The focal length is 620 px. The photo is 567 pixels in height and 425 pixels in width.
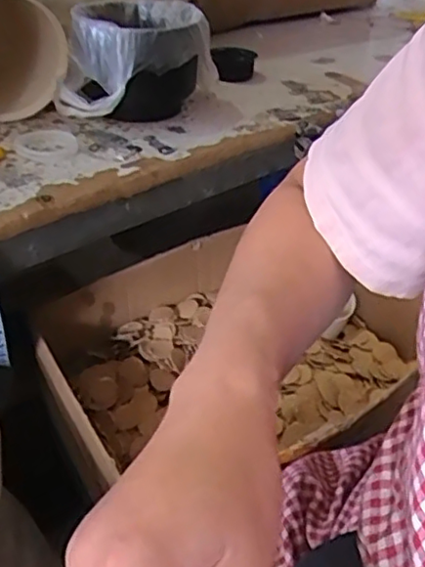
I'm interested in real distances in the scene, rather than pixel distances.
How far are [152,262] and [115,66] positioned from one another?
0.242 m

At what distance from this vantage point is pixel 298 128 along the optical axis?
2.415 feet

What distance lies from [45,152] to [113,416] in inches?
11.64

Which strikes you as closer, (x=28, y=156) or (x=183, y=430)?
(x=183, y=430)

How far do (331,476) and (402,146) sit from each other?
10.45 inches

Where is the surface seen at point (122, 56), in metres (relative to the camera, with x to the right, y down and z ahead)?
(-0.093, -0.236, 0.631)

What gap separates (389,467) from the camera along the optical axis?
326mm

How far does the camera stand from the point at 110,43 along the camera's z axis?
62.8 centimetres

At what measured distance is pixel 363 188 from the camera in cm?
35.0

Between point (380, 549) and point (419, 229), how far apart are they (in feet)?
0.513

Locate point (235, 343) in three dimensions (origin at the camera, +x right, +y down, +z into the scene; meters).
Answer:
(0.011, 0.029, 0.301)

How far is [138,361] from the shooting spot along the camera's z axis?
0.752 metres

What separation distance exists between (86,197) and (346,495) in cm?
32.9

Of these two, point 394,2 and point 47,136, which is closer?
point 47,136

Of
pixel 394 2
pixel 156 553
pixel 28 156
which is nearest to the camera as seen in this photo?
pixel 156 553

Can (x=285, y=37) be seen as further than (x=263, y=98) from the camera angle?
Yes

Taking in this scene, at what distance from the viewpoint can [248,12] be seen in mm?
988

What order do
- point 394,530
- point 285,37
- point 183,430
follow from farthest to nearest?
point 285,37 > point 394,530 > point 183,430

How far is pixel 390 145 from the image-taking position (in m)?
0.325

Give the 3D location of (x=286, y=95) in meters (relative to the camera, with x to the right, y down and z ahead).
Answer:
(0.100, -0.252, 0.824)

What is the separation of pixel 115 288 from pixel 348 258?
0.424 meters

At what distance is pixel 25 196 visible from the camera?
552 mm

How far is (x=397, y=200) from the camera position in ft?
1.089
